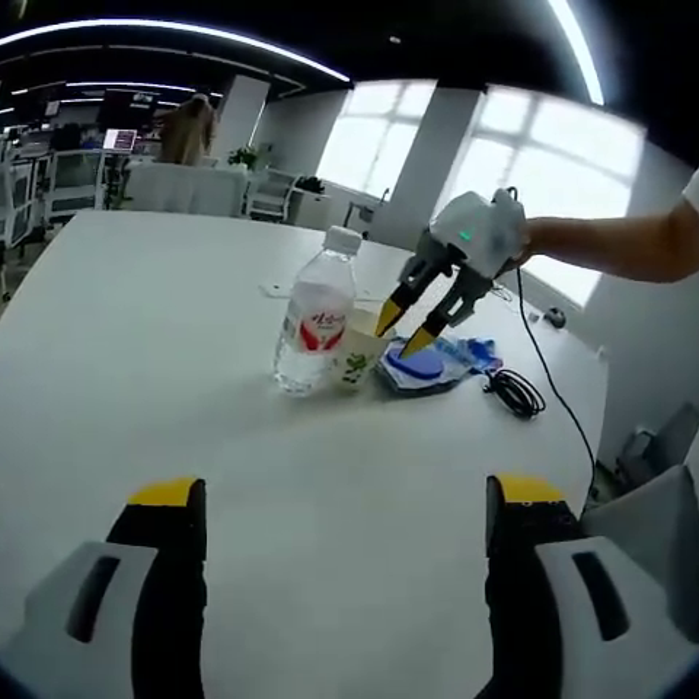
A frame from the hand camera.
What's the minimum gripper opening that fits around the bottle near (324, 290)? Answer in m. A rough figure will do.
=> 0.06 m
